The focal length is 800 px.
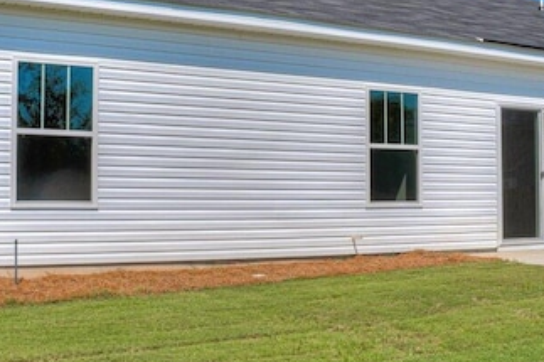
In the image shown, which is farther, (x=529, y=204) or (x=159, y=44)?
(x=529, y=204)

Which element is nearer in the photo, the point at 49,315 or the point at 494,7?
the point at 49,315

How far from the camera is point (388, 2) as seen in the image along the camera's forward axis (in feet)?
40.4

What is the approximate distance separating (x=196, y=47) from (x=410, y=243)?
399 cm

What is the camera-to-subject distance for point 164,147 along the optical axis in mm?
9407

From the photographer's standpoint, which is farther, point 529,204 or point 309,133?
point 529,204

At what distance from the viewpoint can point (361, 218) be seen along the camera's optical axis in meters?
10.7

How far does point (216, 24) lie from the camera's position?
31.1ft

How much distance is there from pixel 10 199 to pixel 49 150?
652 millimetres

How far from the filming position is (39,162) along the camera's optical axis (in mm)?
8818

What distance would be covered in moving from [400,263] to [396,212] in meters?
1.21

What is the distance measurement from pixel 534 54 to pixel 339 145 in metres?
3.61

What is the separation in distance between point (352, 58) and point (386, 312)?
4807mm

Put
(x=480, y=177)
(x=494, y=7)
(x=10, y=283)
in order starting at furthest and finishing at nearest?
(x=494, y=7) → (x=480, y=177) → (x=10, y=283)

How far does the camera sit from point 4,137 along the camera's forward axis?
861 centimetres

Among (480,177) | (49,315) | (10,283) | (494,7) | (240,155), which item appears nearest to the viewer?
(49,315)

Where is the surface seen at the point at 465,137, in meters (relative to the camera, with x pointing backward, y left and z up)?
(-11.41, -2.78, 0.63)

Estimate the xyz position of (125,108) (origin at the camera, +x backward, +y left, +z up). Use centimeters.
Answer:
(-914, 165, 82)

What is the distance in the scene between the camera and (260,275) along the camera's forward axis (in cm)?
889

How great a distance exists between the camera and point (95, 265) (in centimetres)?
904

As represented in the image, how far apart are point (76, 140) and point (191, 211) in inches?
62.2

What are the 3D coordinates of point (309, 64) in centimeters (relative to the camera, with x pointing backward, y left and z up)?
(-1022, -47, 149)

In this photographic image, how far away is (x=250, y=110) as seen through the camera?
32.4 ft
